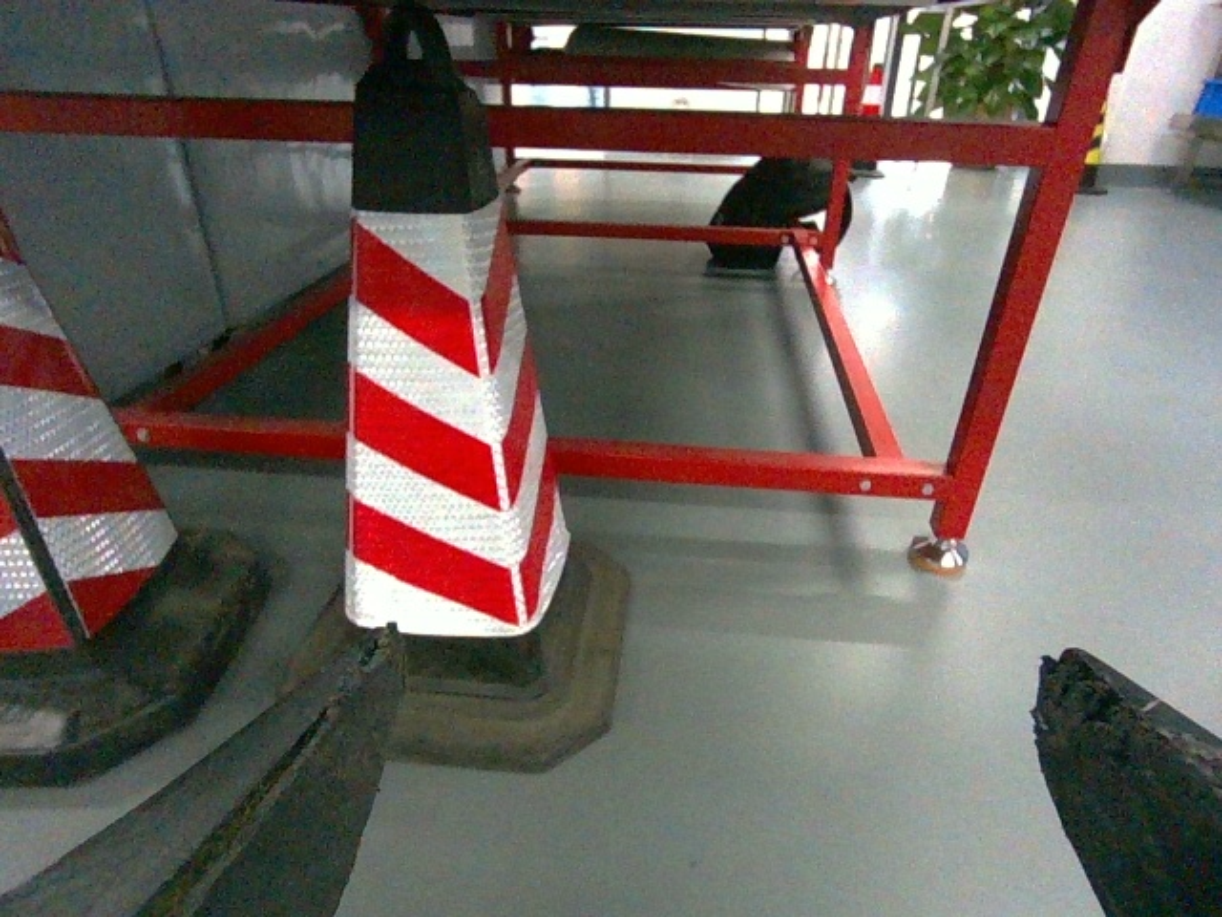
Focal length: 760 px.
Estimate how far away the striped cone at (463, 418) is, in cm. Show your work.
Real size ≈ 19.7 cm
Opposite edges: (350, 418), (543, 418)
Size in pixels = 543 - 350 = 193 px
Depth = focal length · real size / size in pixels = 760 · 19.7 / 193 = 77.6 cm
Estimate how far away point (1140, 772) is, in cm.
8.0
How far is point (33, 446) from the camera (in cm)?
70.9
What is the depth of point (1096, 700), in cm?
8.8
